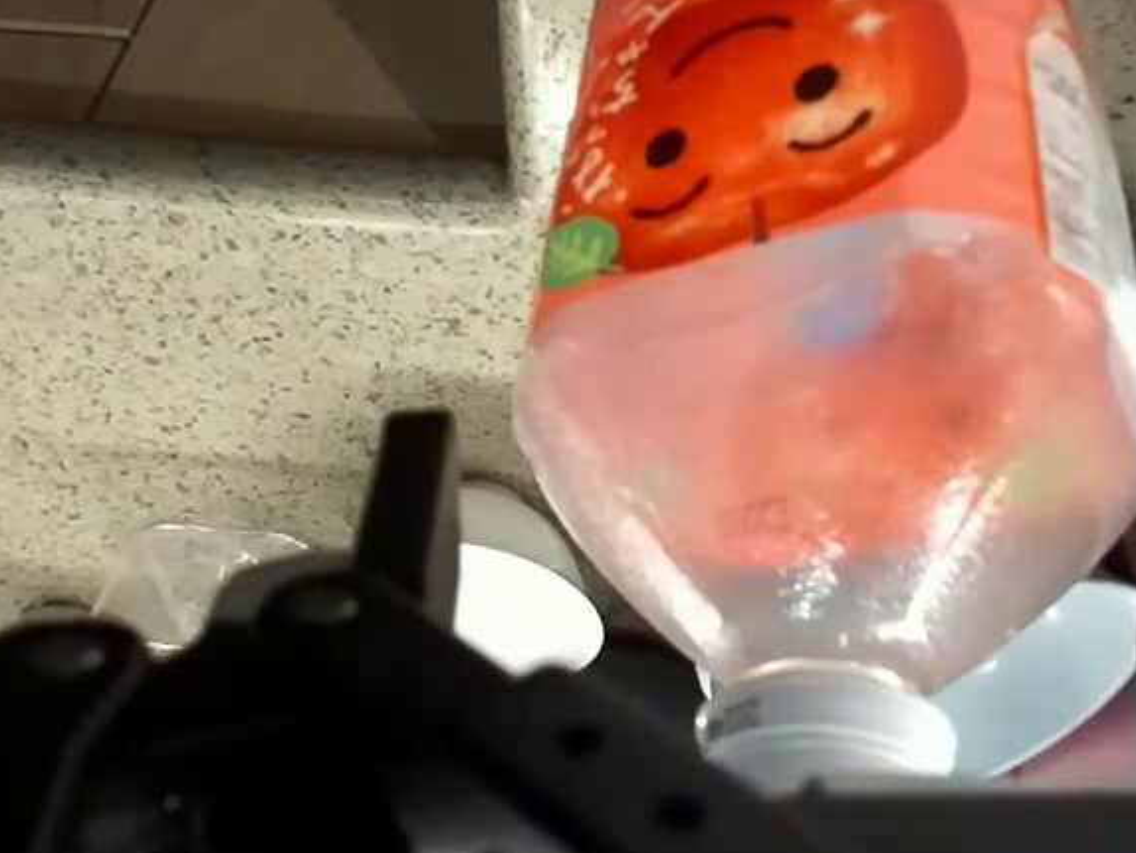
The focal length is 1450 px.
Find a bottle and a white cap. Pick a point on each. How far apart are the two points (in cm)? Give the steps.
Bottle: at (831, 409), depth ≈ 18.6 cm
White cap: at (795, 727), depth ≈ 17.6 cm
Offset across the image ≈ 3.8 cm
Depth offset = 18.6 - 17.6 = 1.0 cm
Distance = sqrt(offset across the image^2 + depth offset^2) = sqrt(3.8^2 + 1.0^2) = 3.9 cm
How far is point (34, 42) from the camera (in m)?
0.631
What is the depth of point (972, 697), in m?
0.581
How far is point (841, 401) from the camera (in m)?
0.186
